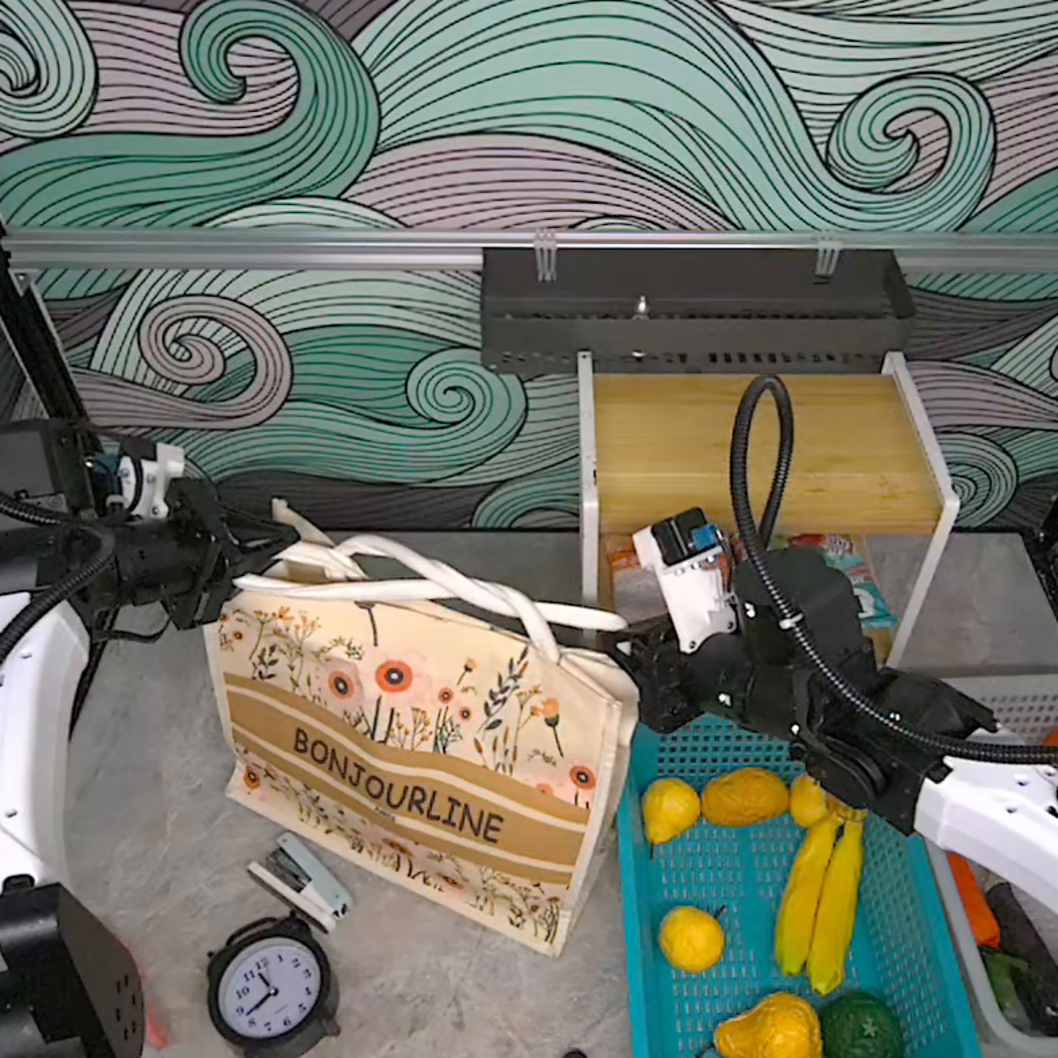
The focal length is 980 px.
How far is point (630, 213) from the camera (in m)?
0.95
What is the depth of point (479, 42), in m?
0.84
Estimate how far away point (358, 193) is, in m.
0.95
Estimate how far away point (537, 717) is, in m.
0.77
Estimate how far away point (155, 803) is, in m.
0.99
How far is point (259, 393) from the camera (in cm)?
112.4
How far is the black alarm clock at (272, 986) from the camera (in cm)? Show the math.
Actual size ≈ 10.8 cm
Edge pixels: (214, 1012), (330, 959)
Apparent size = √((330 - 214)² + (1012 - 959)²) = 128 px
Distance = focal length · actual size / apparent size = 980 · 10.8 / 128 = 82.7 cm
